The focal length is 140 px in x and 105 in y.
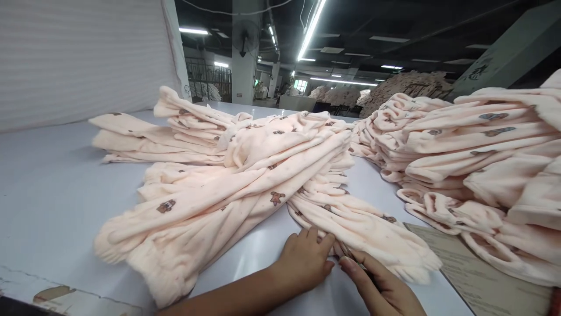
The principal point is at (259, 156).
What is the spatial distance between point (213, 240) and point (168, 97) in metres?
0.527

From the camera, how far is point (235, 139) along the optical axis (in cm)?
44.6

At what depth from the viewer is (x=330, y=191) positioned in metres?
0.355

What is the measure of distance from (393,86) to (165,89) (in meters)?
4.984

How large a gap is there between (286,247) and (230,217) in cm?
12.2

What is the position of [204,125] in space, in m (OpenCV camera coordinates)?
(-0.183, -0.134, 0.454)

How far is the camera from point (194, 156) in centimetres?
50.8

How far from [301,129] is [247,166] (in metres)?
0.196

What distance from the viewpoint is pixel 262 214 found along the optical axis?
1.008 feet

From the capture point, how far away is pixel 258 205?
310mm

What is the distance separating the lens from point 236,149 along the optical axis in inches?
17.26

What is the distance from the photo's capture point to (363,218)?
11.41 inches

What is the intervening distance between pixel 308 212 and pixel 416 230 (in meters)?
0.314

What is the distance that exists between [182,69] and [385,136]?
6.729 feet

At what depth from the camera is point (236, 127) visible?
18.31 inches

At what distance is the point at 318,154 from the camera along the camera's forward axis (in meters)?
0.347

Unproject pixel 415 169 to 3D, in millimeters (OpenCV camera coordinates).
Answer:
(497, 58, 435)

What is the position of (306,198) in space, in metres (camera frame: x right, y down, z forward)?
(0.125, 0.148, 0.365)
